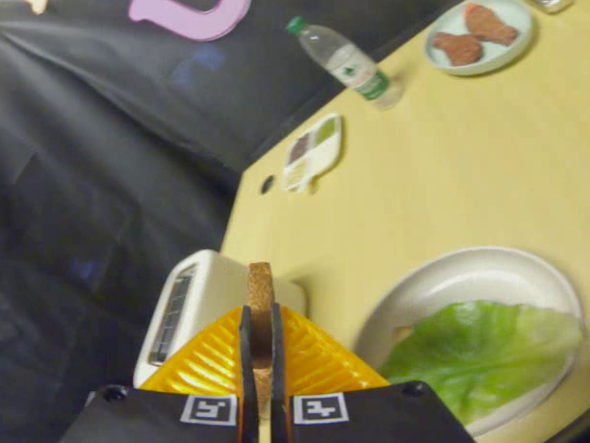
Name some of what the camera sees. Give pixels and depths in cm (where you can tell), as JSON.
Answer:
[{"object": "clear water bottle", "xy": [344, 63]}, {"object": "pale green dish", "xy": [480, 36], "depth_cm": 33.5}, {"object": "small white tray", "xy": [313, 153], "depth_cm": 58.6}, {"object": "large leafy greens", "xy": [483, 353], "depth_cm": 18.8}, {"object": "white toaster", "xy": [194, 300], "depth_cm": 28.6}, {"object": "table", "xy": [507, 156], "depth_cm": 27.8}]

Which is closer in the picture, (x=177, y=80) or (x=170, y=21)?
(x=170, y=21)

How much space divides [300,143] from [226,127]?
0.386 m

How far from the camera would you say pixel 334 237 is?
0.439 m

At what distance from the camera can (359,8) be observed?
1.856ft

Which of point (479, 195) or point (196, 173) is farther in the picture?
point (196, 173)

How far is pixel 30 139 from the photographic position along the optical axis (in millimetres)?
700

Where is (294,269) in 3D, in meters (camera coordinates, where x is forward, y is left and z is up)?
(0.472, 0.001, -0.083)

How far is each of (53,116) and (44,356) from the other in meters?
0.872

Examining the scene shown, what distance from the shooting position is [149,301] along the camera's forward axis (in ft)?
2.729

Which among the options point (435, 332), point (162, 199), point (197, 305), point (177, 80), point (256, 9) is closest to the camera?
point (435, 332)

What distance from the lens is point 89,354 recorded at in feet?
2.247

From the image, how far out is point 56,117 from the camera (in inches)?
29.97

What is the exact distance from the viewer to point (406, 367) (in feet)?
0.752

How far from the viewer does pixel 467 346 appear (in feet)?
0.661

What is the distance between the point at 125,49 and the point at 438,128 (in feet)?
2.918

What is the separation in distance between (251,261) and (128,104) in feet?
2.423

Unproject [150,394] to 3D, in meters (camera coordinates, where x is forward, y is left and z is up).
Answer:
(0.069, 0.038, -0.057)
